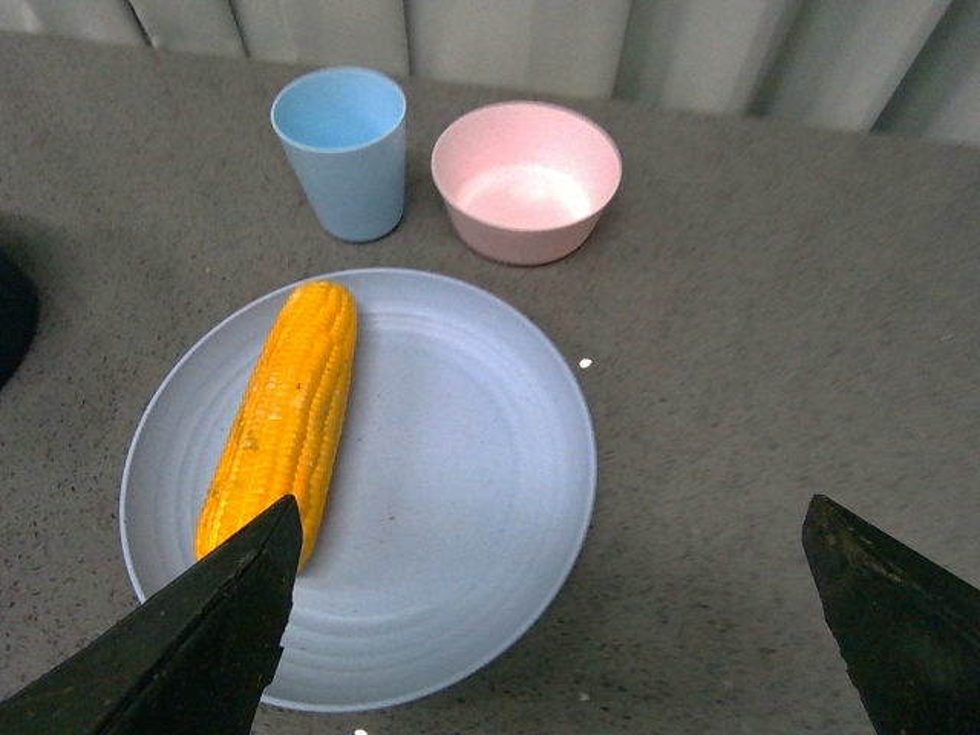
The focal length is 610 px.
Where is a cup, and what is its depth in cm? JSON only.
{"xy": [339, 118], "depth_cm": 38.1}
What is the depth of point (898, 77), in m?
0.454
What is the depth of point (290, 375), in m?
0.293
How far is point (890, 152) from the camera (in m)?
0.465
